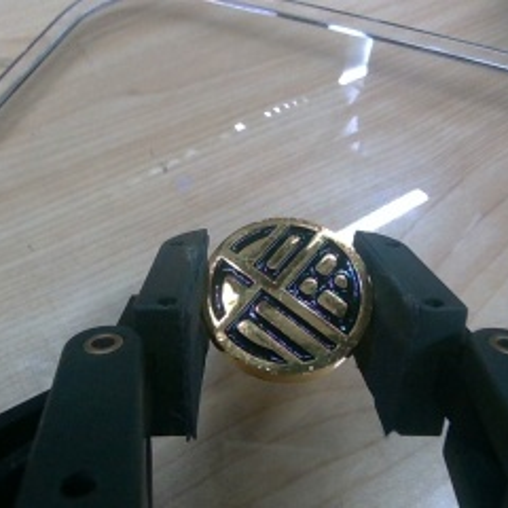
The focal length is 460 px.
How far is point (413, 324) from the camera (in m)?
0.073
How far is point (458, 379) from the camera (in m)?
0.073
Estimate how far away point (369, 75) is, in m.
0.178
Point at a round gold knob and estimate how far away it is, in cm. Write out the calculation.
Position in the image: (286, 297)
Edges: (288, 219), (288, 375)
Size in the image = 375 − 219 = 156 px
Physical size ≈ 3.2 cm
Distance from the camera = focal length × physical size ÷ size in the image = 460 × 3.2 ÷ 156 = 9.4 cm
